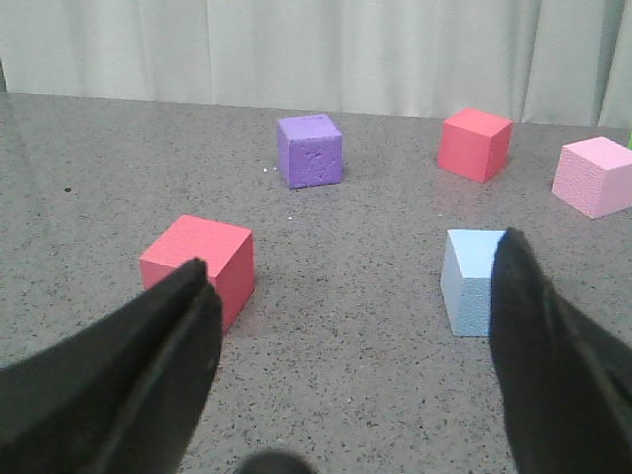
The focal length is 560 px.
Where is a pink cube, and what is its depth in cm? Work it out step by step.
Pixel: (223, 245)
Opposite edges: (158, 238), (252, 288)
Apparent span = √((252 − 158)² + (288 − 238)²) = 106 px
True span ≈ 8.4 cm
Distance = focal length × true span / apparent span = 560 × 8.4 / 106 = 44.4 cm
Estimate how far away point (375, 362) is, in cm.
41.1
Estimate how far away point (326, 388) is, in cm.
38.8
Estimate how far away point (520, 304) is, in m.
0.099
